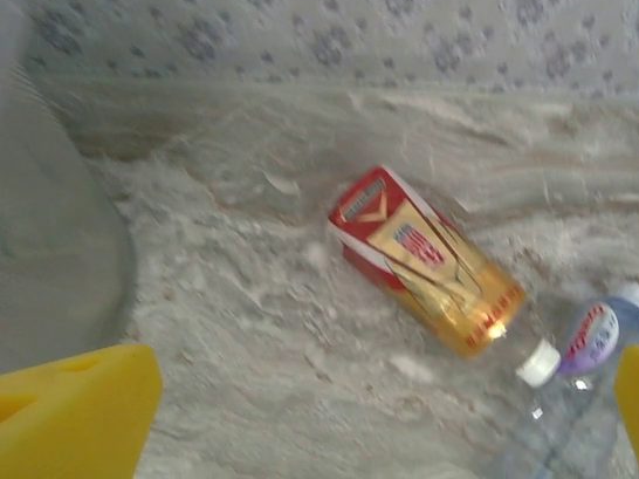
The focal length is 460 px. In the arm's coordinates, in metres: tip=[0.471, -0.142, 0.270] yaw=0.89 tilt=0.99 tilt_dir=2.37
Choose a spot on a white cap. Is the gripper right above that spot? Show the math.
White cap: at (542, 362)
Going straight down, the gripper lands at: (333, 439)
Error right in the image ≈ 0.132 m
Error up in the image ≈ 0.044 m
Image right, in the arm's axes = (cos(yaw), sin(yaw)) = (cos(0.89), sin(0.89)) = (0.629, 0.777)
Image up, in the arm's axes = (-sin(yaw), cos(yaw)) = (-0.777, 0.629)
Move = error right * image right + error up * image up = 0.132 * (0.629, 0.777) + 0.044 * (-0.777, 0.629) = (0.049, 0.130) m
New position = tip + move = (0.471, -0.142) + (0.049, 0.130) = (0.520, -0.012) m
Length of the move = sqrt(0.049^2 + 0.130^2) = 0.139 m
Lined up (within 0.02 m)? 0.139 >= 0.02, so no
